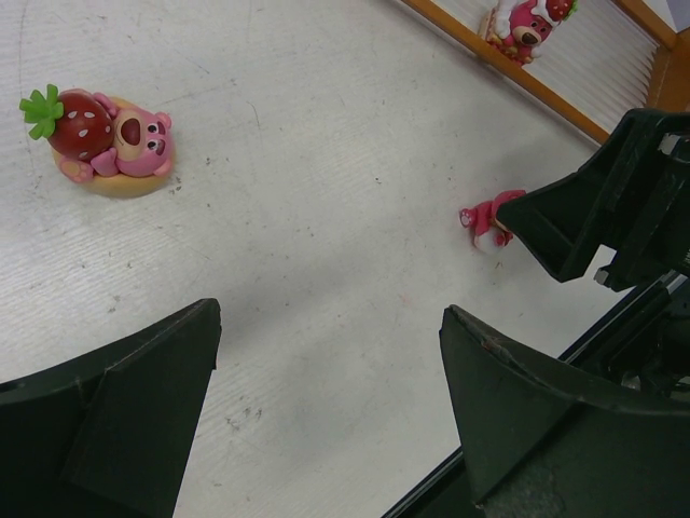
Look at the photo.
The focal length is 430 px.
the strawberry seen at 108,135 depth value: 21 centimetres
camera depth of the point at 573,237: 24 centimetres
closest between the point at 457,326 and the point at 582,263: the point at 457,326
the point at 35,142 distance from viewpoint: 23 centimetres
deeper of the point at 178,469 and the point at 424,246: the point at 424,246
Euclidean the point at 582,263–the strawberry seen at 108,135: 26 centimetres
the point at 21,167 depth estimate: 23 centimetres
